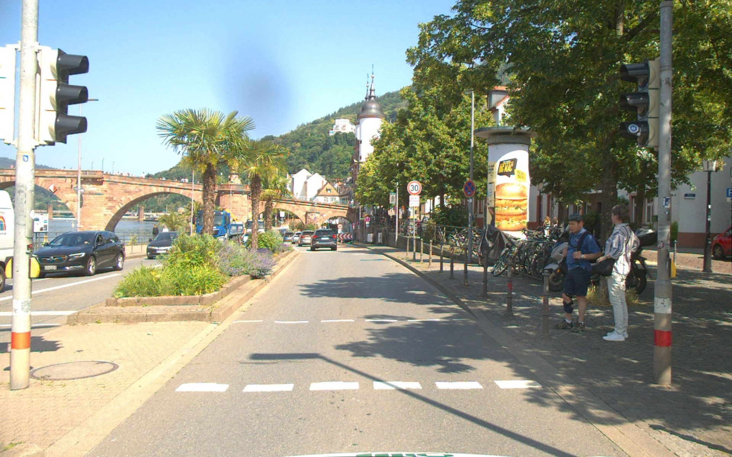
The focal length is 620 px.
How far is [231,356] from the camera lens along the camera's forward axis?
7.13 m

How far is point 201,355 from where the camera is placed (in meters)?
7.28

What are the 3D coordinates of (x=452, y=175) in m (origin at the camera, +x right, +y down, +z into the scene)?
(4.84, -2.81, 36.98)

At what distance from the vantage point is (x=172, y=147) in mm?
15420

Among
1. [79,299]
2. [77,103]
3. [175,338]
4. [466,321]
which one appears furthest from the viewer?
[79,299]

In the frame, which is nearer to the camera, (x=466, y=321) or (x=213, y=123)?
(x=466, y=321)

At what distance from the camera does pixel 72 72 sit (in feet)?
19.4

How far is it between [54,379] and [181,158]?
372 inches

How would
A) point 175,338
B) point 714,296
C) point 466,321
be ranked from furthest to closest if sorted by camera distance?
point 714,296 → point 466,321 → point 175,338

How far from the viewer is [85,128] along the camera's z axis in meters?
5.86

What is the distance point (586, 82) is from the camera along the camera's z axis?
12.3 meters

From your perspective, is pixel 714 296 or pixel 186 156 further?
pixel 186 156

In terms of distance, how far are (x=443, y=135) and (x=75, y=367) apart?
2730 centimetres

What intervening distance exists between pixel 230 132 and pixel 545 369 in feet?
35.4

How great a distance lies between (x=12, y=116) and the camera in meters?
5.77

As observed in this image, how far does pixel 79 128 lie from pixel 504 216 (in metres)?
16.5

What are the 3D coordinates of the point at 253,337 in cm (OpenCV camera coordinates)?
(-160, 145, 828)

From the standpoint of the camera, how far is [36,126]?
588 centimetres

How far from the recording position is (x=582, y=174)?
85.0 ft

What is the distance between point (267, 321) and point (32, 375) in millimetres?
4123

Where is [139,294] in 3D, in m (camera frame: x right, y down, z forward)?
(-4.11, 1.17, 10.86)

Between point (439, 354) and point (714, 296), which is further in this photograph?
point (714, 296)

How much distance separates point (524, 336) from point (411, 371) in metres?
2.66
